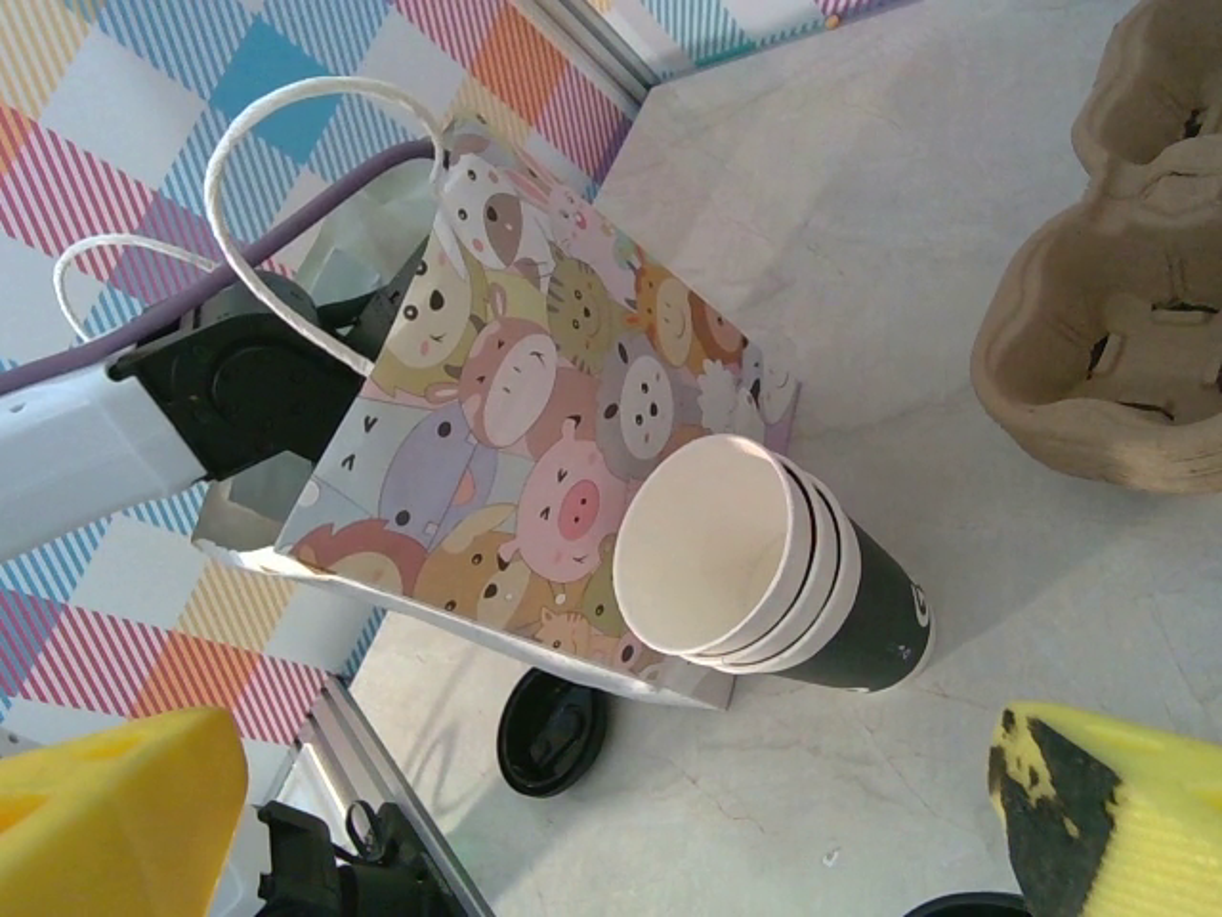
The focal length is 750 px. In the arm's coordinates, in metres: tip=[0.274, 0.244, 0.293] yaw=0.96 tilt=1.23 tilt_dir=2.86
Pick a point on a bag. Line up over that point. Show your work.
Bag: at (545, 442)
Going straight down, the gripper lands at: (1168, 915)
Gap right in the image ≈ -0.134 m
Gap up in the image ≈ 0.177 m
Image right, in the arm's axes = (cos(yaw), sin(yaw)) = (cos(0.96), sin(0.96)) = (0.574, 0.819)
Image up, in the arm's axes = (-sin(yaw), cos(yaw)) = (-0.819, 0.574)
Move = gap right × image right + gap up × image up = -0.134 × (0.574, 0.819) + 0.177 × (-0.819, 0.574) = (-0.222, -0.008) m
New position = tip + move = (0.274, 0.244) + (-0.222, -0.008) = (0.052, 0.236) m
Distance to move = √((-0.222)² + (-0.008)²) = 0.222 m
Lined up before the move (within 0.02 m)? 0.222 ≥ 0.02, so no
